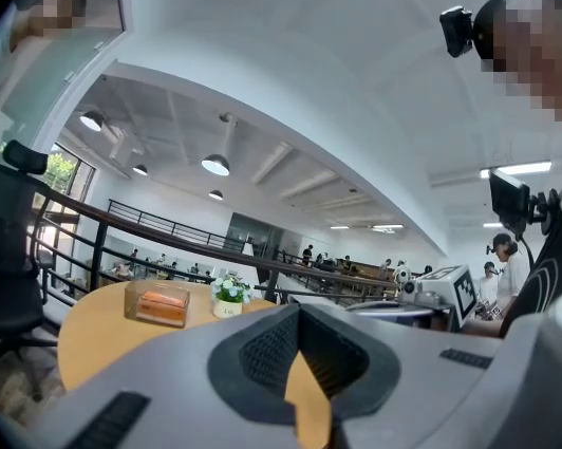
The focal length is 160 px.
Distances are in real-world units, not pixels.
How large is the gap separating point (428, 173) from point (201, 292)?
4016 mm

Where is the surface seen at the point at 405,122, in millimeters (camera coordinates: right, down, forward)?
(1839, -1582, 1761)

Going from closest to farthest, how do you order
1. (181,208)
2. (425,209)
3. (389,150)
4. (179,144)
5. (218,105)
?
(218,105)
(389,150)
(425,209)
(179,144)
(181,208)

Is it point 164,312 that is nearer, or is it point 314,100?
point 164,312

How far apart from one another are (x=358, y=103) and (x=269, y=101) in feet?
4.036

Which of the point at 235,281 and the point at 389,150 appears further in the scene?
the point at 389,150

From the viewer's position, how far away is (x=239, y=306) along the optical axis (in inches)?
22.16

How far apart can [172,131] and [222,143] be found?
129.2 cm

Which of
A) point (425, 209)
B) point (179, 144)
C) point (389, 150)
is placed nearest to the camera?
point (389, 150)

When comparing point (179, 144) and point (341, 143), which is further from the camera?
point (179, 144)

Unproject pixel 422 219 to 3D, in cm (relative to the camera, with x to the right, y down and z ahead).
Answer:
(241.7, -10.3, 215.5)

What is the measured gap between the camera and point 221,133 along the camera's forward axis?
10.532 ft

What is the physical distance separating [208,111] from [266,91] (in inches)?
89.97

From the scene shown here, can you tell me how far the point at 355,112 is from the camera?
1492mm

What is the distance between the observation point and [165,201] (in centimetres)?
457.4

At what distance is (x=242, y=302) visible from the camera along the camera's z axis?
22.51 inches

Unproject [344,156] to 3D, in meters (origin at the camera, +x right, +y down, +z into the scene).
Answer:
(0.583, -0.634, 1.344)

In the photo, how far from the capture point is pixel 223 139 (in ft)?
11.202

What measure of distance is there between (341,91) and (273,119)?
1.090 metres

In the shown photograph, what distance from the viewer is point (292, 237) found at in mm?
5962

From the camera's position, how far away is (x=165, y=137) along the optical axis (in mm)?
3454

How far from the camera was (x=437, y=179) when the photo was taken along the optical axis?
2396 millimetres

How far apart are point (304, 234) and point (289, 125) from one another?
5.004 metres
